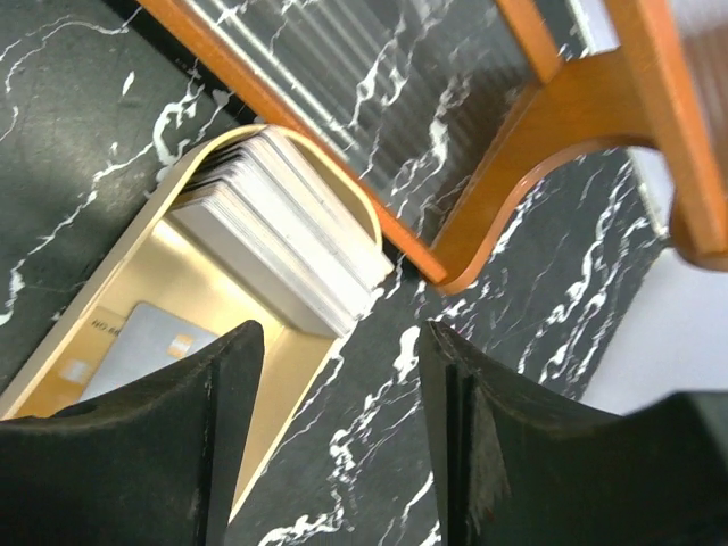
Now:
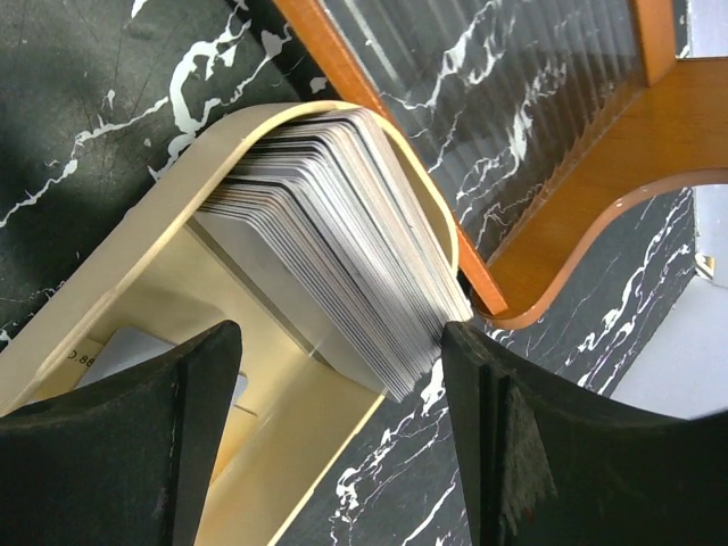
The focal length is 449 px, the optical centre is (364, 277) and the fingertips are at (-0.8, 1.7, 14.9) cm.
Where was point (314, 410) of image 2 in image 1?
[290, 364]
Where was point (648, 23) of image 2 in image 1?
[529, 39]
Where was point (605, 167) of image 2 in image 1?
[517, 153]
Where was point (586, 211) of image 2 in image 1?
[502, 189]
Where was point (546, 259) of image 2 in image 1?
[475, 232]
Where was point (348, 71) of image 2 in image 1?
[269, 106]
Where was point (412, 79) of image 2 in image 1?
[333, 108]
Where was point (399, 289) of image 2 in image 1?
[324, 249]
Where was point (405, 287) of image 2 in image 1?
[329, 246]
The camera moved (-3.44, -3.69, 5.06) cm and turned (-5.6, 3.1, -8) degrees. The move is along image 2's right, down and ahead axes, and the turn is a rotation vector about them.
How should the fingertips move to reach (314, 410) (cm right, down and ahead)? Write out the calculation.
In image 1: (290, 364)
Lens distortion: small
Without the rotation = (290, 364) rotated by (5.6, -3.1, 8) degrees = (258, 307)
Disparity in y = 307 − 410 = -103 px
Pixels from centre = 307 − 277 = 30 px
Depth = (focal length × move down − pixels from centre × move ahead) / disparity = (449 × (-3.69) − 30 × 5.06) / (-103) = (-1656.81 − 151.8) / (-103) = -1808.61 / (-103) = 17.6 cm
Right of the camera = (x − centre x) × depth / focal length = (314 − 364) × 17.6 / 449 = -2.0 cm
Down from the camera = (y − centre y) × depth / focal length = (410 − 277) × 17.6 / 449 = 5.2 cm
Offset = (right, down, depth) − fingertips = (-2.0, 5.2, 17.6) − (-0.8, 1.7, 14.9) = (-1.2, 3.5, 2.7) cm
Would the fingertips close on that exact spot? no
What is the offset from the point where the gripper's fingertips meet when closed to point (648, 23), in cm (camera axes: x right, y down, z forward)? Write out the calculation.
In image 1: (529, 39)
Lens distortion: small
Without the rotation = (529, 39) rotated by (5.6, -3.1, 8) degrees = (546, 11)
Disparity in x = 546 − 648 = -102 px
Pixels from centre = 546 − 364 = 182 px
Depth = (focal length × move right − pixels from centre × move ahead) / disparity = (449 × (-3.44) − 182 × 5.06) / (-102) = (-1544.56 − 920.92) / (-102) = -2465.48 / (-102) = 24.2 cm
Right of the camera ≈ 15.6 cm
Down from the camera ≈ -13.9 cm
Offset = (right, down, depth) − fingertips = (15.6, -13.9, 24.2) − (-0.8, 1.7, 14.9) = (16.4, -15.6, 9.3) cm
Would the fingertips close on that exact spot? no
